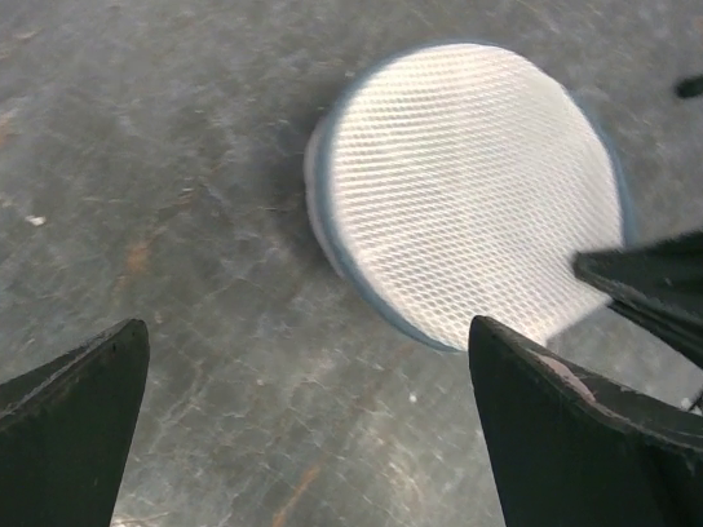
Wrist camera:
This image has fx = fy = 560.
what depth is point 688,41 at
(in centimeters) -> 55.5
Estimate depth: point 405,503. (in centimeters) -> 36.7
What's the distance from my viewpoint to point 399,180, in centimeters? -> 26.4
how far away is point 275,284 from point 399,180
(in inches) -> 4.8
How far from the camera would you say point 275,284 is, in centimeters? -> 34.9
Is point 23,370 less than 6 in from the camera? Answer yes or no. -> no
